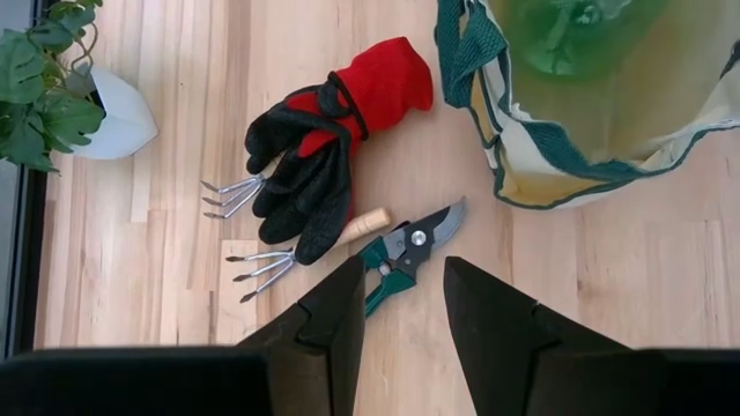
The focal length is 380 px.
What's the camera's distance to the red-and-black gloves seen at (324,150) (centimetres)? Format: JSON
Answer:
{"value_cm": 30.4}
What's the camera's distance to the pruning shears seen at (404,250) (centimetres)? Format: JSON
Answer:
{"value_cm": 31.4}
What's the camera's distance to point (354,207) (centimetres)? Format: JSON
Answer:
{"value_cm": 33.9}
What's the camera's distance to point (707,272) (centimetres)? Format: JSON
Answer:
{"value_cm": 26.6}
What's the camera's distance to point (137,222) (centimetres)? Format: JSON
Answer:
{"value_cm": 40.4}
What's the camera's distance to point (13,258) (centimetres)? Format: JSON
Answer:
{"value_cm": 43.3}
